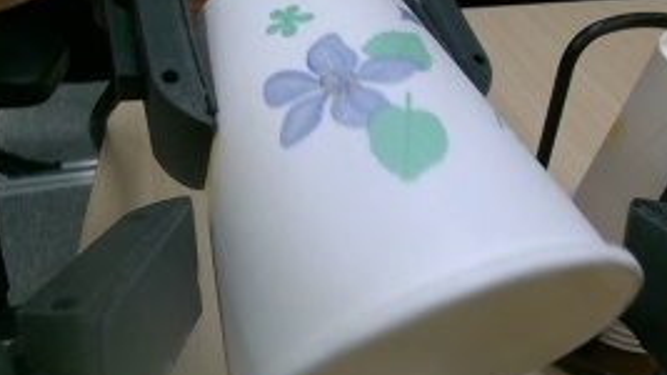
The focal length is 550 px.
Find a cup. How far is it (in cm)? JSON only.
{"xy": [420, 273], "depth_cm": 5.3}
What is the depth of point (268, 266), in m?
0.063
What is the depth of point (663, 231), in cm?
8.7
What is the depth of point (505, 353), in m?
0.081
